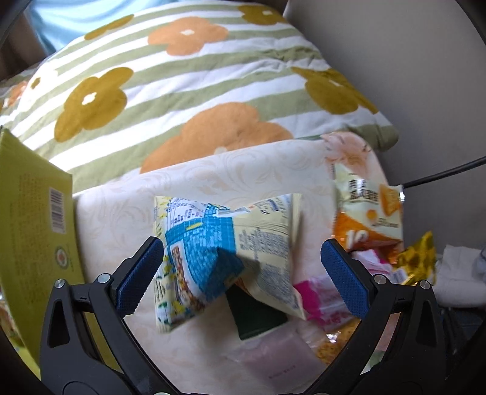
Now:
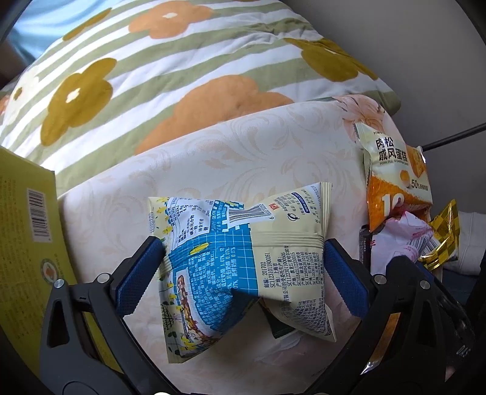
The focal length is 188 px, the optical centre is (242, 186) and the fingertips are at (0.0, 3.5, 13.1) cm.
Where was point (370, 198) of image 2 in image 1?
[336, 231]
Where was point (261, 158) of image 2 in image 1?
[245, 189]
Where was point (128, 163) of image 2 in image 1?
[137, 179]
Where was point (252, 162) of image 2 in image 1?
[237, 192]
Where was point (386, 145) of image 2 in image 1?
[358, 186]
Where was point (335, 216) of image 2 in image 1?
[304, 242]
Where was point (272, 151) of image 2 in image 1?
[254, 184]
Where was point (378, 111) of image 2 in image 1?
[364, 150]
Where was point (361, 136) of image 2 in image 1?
[337, 176]
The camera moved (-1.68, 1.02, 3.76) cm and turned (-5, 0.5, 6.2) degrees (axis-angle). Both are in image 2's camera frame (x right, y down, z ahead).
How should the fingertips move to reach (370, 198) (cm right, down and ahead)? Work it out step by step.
In image 1: (336, 231)
Lens distortion: too large to triangulate
Estimated depth ≈ 14.4 cm
Right of the camera ≈ 11.7 cm
Down from the camera ≈ 1.1 cm
Offset = (right, down, depth) - fingertips = (11.7, 1.1, 14.4) - (0.0, 3.5, 13.1) = (11.7, -2.4, 1.3) cm
Would closing now pinch that exact spot? no
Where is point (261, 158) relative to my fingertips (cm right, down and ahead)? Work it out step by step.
In image 1: (245, 189)
Lens distortion: too large to triangulate
Estimated depth ≈ 16.4 cm
Right of the camera = (x - centre x) × depth / focal length = (261 - 242) × 16.4 / 188 = 1.7 cm
Down from the camera = (y - centre y) × depth / focal length = (158 - 186) × 16.4 / 188 = -2.4 cm
Offset = (right, down, depth) - fingertips = (1.7, -2.4, 16.4) - (0.0, 3.5, 13.1) = (1.7, -5.9, 3.3) cm
Would closing now pinch that exact spot? no
